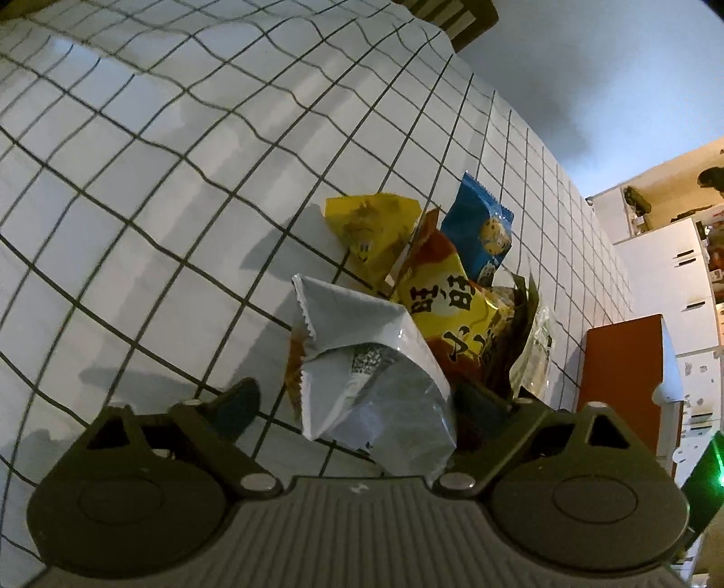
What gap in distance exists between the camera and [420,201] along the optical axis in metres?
0.243

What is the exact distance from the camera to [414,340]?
115 mm

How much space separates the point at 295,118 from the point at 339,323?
16.1cm

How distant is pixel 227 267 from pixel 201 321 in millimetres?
31

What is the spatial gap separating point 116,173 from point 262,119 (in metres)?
0.098

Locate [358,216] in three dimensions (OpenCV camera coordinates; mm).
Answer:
(0, -47, 182)

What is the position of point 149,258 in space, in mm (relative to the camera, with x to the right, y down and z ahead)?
(-101, -21, 140)

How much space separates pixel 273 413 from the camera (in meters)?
0.160

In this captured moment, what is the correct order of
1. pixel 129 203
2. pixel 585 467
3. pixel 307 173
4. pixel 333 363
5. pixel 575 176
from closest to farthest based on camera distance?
pixel 585 467 < pixel 333 363 < pixel 129 203 < pixel 307 173 < pixel 575 176

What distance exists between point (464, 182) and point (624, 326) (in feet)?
0.954

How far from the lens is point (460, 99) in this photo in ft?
1.036

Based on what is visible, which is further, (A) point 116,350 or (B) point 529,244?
(B) point 529,244

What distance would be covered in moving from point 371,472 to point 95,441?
154 millimetres

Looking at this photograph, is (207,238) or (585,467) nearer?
(585,467)

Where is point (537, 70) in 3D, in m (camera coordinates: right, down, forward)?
(0.545, -0.707, 0.743)

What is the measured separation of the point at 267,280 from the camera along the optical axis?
6.79 inches

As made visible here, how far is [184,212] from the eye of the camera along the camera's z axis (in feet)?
0.503

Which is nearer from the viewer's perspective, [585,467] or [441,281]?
[585,467]

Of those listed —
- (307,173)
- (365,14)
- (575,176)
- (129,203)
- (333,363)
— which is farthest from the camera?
(575,176)

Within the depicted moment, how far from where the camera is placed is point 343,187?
0.686 feet

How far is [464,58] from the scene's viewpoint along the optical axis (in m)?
0.812

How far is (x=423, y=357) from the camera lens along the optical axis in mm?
116

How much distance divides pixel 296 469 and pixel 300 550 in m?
0.129
